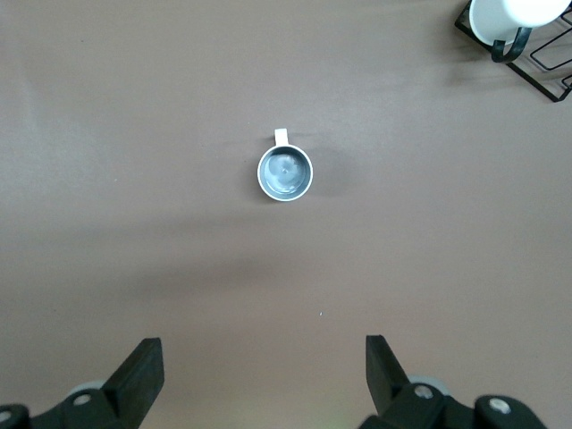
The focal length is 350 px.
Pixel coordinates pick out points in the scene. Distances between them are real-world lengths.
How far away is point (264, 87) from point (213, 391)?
1.869 ft

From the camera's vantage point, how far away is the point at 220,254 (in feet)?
2.04

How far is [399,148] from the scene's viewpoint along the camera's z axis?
1.941 feet

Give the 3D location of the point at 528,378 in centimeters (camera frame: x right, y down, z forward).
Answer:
(46.1, 31.2, 65.8)

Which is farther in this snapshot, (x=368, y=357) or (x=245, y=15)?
(x=245, y=15)

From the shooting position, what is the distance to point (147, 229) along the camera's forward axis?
2.017 ft

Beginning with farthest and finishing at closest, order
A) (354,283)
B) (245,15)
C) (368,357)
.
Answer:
(354,283) > (245,15) > (368,357)

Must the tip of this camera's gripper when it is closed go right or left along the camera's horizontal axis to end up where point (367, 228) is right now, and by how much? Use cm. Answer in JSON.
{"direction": "right", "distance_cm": 15.2}

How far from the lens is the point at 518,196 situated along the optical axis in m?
0.60

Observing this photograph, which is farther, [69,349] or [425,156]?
[69,349]

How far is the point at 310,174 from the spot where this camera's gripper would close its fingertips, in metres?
0.40

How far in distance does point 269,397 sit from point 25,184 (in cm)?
59.2

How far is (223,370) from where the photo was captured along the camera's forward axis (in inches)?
25.86

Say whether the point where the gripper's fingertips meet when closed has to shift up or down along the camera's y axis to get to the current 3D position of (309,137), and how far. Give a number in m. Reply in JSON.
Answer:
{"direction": "up", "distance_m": 0.194}

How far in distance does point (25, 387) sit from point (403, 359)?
2.388 ft

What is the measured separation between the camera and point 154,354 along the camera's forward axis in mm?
141

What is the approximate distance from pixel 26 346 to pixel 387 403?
77.4 centimetres

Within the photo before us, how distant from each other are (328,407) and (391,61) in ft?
2.11

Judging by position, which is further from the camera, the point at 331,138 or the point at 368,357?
the point at 331,138

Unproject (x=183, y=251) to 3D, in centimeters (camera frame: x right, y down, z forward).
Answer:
(-18.8, 6.4, 62.1)

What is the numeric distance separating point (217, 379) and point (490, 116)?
0.68m

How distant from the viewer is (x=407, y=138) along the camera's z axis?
589 millimetres

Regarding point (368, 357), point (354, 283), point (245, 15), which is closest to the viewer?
point (368, 357)

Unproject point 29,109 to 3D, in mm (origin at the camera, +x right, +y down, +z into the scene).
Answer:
(-441, -181, 583)

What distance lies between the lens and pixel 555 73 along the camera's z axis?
1.861ft

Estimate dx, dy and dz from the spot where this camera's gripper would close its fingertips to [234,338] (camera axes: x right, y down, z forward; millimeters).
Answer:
(-90, 170, 483)

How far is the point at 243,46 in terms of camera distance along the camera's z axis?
566 millimetres
